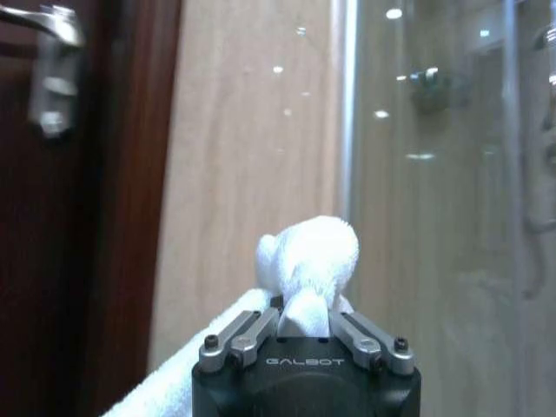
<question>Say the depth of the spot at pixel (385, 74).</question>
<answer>78.2 cm</answer>
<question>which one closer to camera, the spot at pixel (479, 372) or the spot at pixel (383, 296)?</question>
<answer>the spot at pixel (479, 372)</answer>
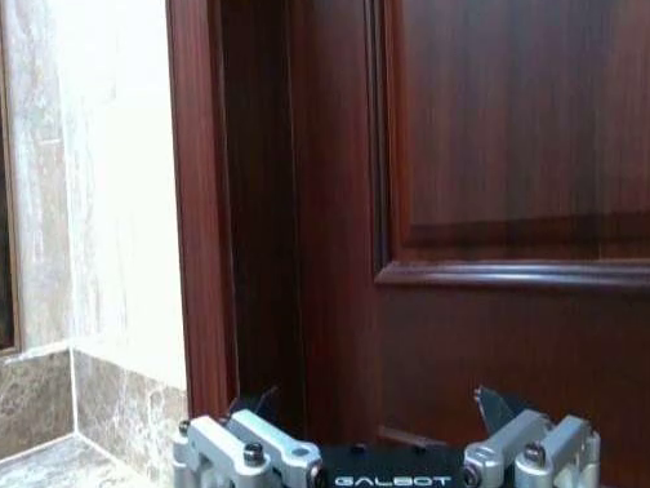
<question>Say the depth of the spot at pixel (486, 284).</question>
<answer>37.6 cm</answer>
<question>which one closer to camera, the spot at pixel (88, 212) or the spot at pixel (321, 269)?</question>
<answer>the spot at pixel (321, 269)</answer>
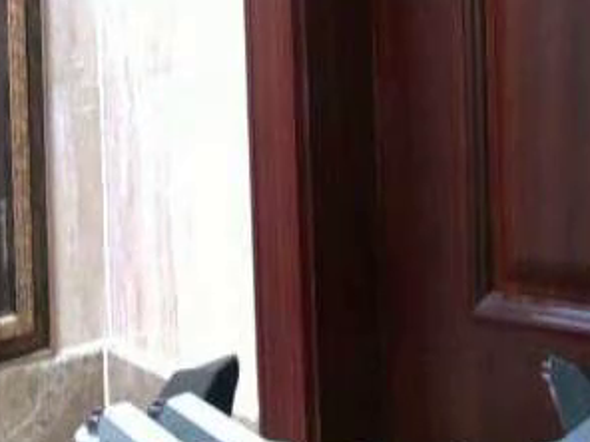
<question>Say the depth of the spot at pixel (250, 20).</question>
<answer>65.8 cm</answer>
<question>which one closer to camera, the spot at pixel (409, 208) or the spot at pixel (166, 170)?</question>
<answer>the spot at pixel (409, 208)</answer>
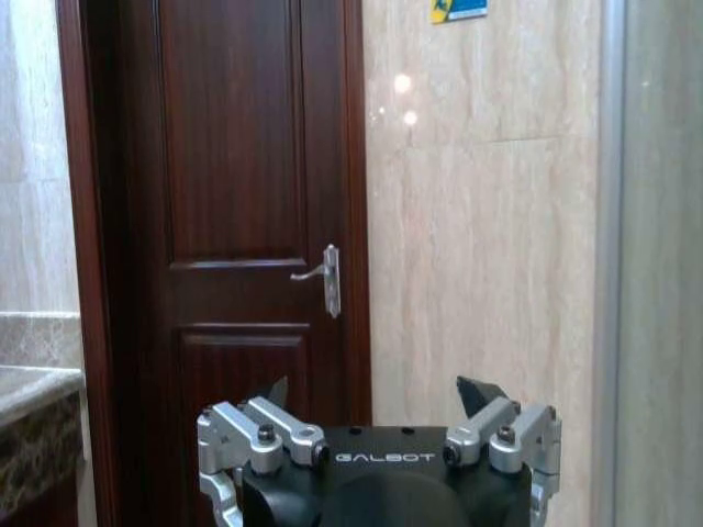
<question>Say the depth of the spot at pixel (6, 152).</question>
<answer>103.5 cm</answer>
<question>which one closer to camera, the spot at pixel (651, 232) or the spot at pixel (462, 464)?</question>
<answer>the spot at pixel (462, 464)</answer>
